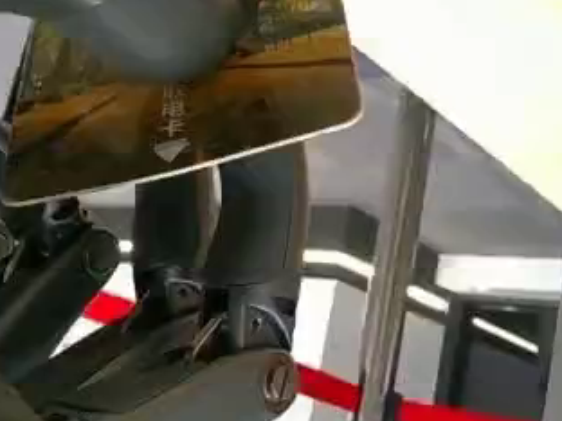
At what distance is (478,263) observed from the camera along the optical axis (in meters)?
3.722

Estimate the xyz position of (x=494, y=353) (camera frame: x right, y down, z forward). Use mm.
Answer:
(1131, 767, 4255)

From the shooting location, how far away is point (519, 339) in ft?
13.593

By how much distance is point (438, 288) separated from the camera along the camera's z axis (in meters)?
3.952

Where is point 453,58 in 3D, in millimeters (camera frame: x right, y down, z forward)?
(64, -57, 298)

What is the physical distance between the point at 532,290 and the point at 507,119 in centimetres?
342.6

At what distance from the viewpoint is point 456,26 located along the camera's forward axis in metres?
0.274

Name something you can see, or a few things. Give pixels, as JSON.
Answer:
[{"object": "card", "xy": [290, 67]}]

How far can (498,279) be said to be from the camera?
3.659 metres

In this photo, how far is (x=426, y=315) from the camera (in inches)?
157.75

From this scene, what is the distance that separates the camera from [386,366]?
1.409 meters

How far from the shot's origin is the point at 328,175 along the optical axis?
9.921 feet
